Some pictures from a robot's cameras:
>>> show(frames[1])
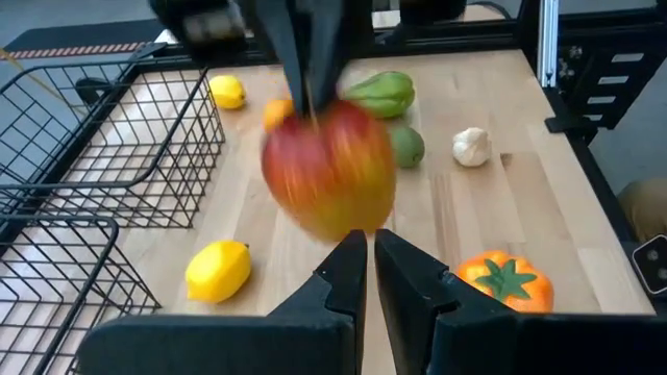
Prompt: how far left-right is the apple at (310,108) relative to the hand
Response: left 24 mm

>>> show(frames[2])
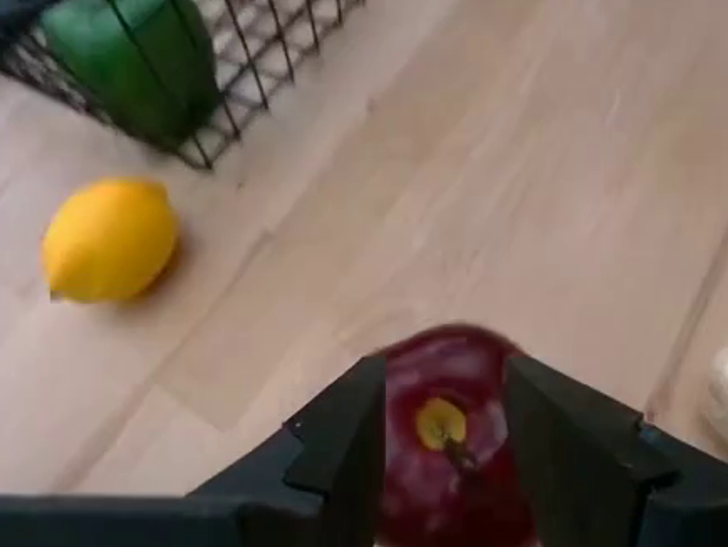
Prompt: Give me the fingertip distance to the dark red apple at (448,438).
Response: 35 mm

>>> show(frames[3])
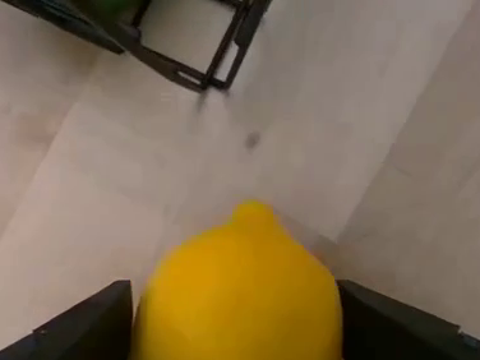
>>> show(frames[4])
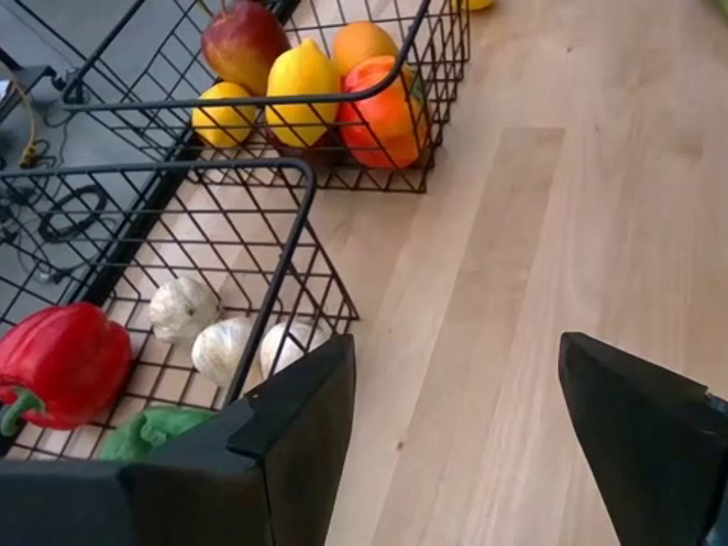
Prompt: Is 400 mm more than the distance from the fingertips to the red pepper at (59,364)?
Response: yes

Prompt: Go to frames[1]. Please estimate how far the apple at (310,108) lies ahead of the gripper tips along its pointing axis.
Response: 80 mm

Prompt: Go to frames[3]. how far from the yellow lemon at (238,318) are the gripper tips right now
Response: 27 mm

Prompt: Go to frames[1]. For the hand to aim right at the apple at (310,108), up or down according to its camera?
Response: up

